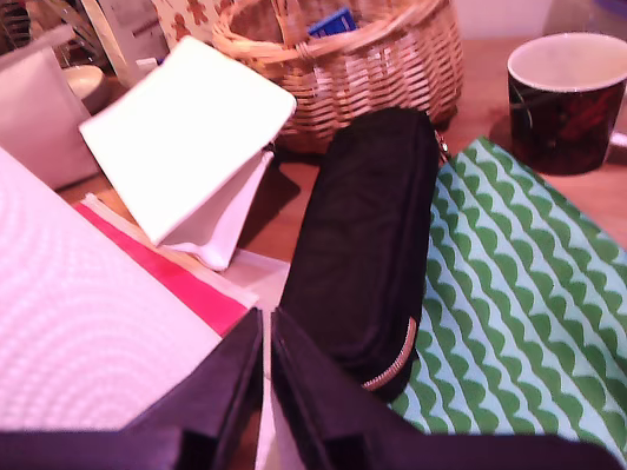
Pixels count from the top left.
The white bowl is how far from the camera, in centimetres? Roughly 71.8 centimetres from the viewpoint.
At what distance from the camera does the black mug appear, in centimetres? Roughly 35.6 centimetres from the viewpoint.
